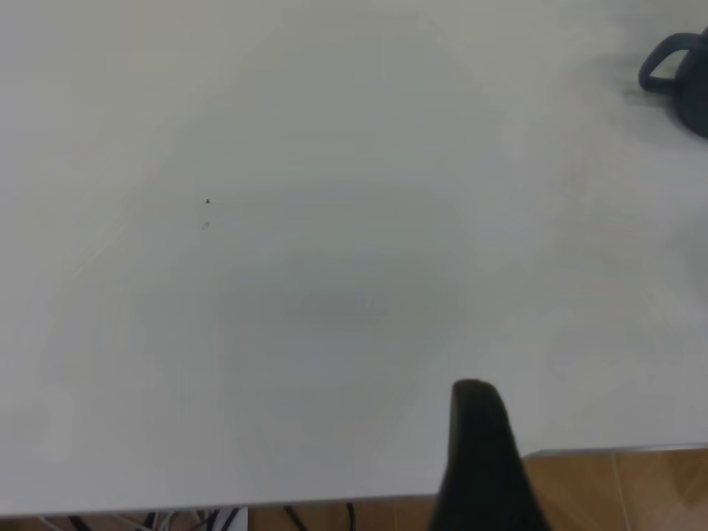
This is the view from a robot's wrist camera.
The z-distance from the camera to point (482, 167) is 562 millimetres.
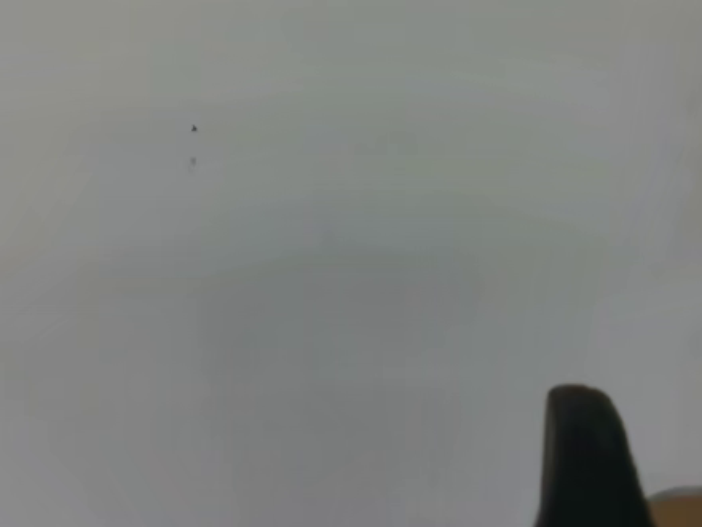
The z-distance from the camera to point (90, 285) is 521 millimetres.
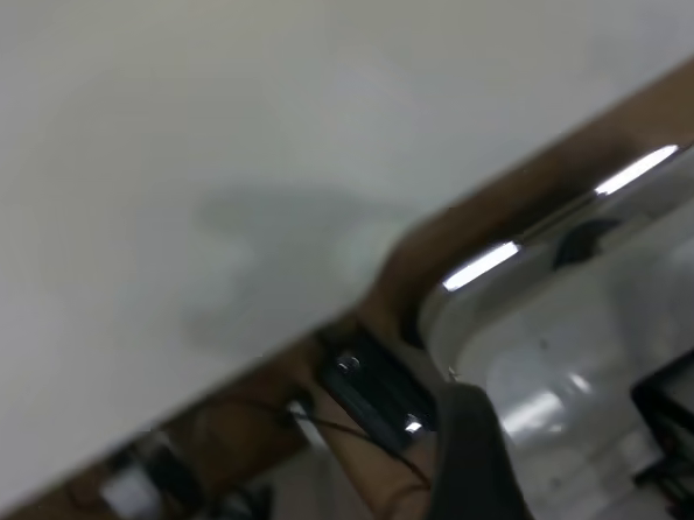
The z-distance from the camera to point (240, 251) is 467 millimetres.
